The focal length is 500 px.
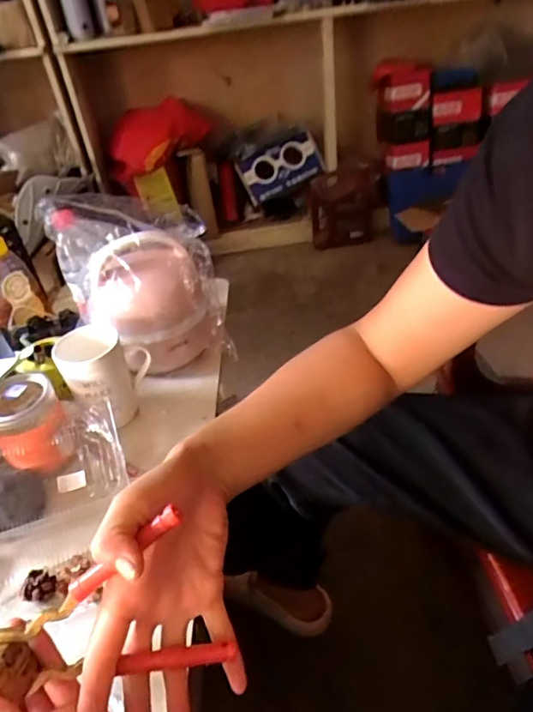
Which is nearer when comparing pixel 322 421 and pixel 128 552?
pixel 128 552

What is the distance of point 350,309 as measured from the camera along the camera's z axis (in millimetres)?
1736

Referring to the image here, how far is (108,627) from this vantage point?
0.305 metres

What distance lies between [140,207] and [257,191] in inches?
52.66

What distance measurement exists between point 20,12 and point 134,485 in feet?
6.443

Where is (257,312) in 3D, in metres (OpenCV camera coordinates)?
(-0.029, -0.140, 1.626)

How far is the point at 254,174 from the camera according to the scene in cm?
198.4

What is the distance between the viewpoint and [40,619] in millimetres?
308

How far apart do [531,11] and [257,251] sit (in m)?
1.279

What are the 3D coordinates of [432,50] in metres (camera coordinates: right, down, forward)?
(0.591, -1.089, 1.796)

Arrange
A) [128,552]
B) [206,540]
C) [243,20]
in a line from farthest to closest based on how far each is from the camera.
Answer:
[243,20] → [206,540] → [128,552]

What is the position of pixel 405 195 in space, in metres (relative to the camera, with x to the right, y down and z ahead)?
(0.544, -0.627, 1.967)

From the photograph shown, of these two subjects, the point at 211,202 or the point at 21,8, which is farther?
the point at 211,202

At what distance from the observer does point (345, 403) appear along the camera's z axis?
432 millimetres

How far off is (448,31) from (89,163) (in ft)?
4.411

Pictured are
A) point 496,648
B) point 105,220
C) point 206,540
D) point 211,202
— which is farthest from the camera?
point 211,202

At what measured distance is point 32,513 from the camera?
56.2cm

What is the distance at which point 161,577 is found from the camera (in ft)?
1.058

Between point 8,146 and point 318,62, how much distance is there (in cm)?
138.7

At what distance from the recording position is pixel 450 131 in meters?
1.854

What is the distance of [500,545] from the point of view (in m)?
0.543

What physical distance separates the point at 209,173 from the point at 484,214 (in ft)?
6.211

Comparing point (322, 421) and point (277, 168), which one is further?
point (277, 168)
